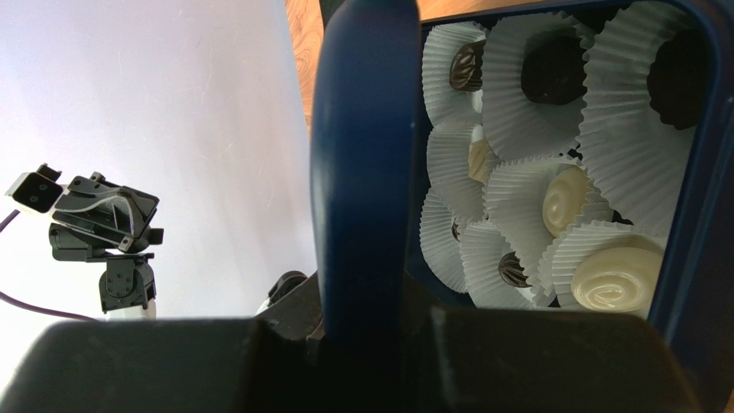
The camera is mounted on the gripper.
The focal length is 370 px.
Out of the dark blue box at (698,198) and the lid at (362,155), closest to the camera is the lid.
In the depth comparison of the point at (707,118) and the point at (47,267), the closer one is the point at (707,118).
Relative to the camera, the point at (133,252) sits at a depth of 21 in.
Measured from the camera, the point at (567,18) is 6 in away.
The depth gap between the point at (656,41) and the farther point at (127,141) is 26 in.
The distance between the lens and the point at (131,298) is 21 in.
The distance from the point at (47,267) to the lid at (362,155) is 39 in.
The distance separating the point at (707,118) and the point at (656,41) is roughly 2 in.
